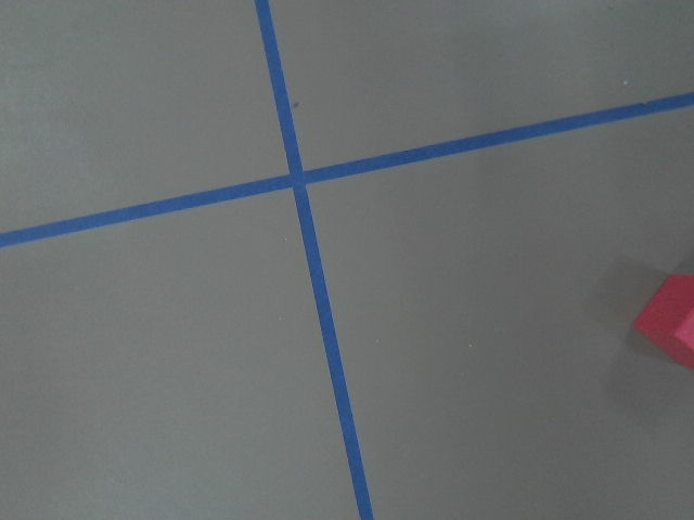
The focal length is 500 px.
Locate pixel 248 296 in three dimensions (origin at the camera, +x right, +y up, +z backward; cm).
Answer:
(-7.3, -2.5, -37.4)

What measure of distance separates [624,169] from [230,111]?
0.980 ft

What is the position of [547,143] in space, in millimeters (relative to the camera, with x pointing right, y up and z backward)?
(150, 89, -378)

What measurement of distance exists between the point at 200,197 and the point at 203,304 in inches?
3.15

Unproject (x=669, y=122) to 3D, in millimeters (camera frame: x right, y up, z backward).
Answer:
(244, 105, -379)

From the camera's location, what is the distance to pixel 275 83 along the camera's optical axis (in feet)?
1.236

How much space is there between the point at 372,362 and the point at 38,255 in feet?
0.856

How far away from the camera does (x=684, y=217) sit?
378 millimetres

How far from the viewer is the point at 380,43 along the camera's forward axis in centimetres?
37.8

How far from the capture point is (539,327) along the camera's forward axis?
37.6cm

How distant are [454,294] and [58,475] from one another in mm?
324

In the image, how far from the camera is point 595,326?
1.234 feet

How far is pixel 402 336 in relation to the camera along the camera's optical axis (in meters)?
0.375

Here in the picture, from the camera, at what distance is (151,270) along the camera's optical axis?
14.73 inches

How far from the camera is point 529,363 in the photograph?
375 mm

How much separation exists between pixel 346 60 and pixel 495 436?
30.2cm

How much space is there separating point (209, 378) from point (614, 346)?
0.302 meters

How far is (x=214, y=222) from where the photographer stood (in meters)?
0.375

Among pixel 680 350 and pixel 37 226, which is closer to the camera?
pixel 680 350
